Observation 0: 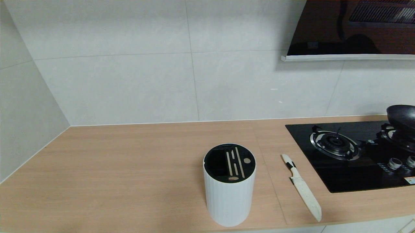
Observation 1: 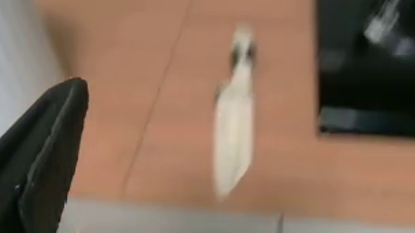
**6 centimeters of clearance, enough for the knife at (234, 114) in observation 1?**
Yes

